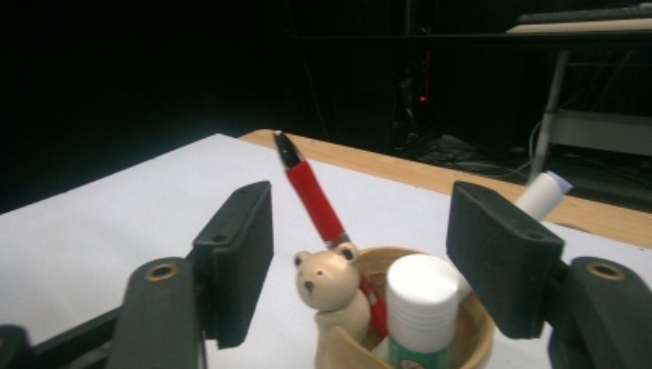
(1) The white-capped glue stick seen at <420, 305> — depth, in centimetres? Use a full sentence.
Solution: Along the camera's viewing axis, the white-capped glue stick seen at <420, 305> is 11.2cm out.
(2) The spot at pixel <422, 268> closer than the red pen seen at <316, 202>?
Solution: yes
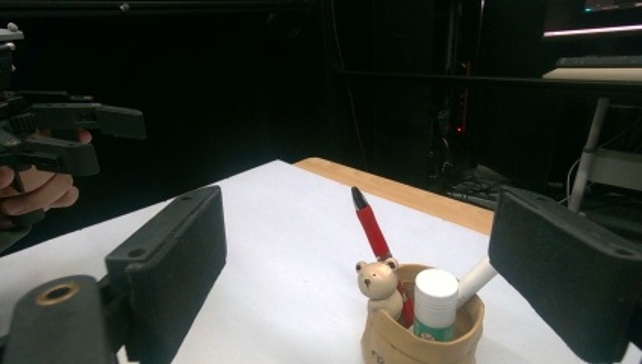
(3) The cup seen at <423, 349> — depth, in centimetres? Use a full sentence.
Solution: Along the camera's viewing axis, the cup seen at <423, 349> is 20.4cm out.
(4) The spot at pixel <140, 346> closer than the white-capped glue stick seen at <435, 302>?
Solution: yes
